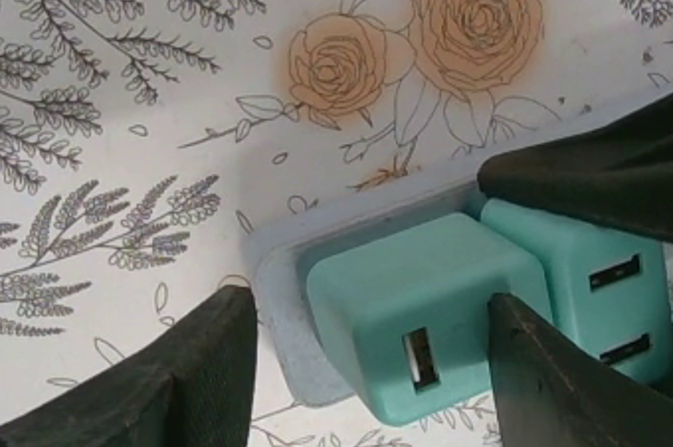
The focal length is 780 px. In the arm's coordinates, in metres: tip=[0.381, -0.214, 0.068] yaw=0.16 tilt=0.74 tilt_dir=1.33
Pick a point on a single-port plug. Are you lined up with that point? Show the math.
Single-port plug: pixel (400, 307)
Going straight down, the gripper lands at: (369, 306)
Offset right in the image ~ 0.004 m
Offset up in the image ~ 0.001 m
Image right, in the arm's axes = (cos(yaw), sin(yaw)) = (cos(0.16), sin(0.16)) = (0.987, 0.159)
Image up, in the arm's axes = (-sin(yaw), cos(yaw)) = (-0.159, 0.987)
Move = offset right * image right + offset up * image up = 0.004 * (0.987, 0.159) + 0.001 * (-0.159, 0.987) = (0.004, 0.002) m
Goal = tip + move = (0.381, -0.214) + (0.004, 0.002) = (0.385, -0.212) m
Length of the move = sqrt(0.004**2 + 0.002**2) = 0.004 m
Lined up (within 0.02 m)? 0.004 < 0.02, so yes
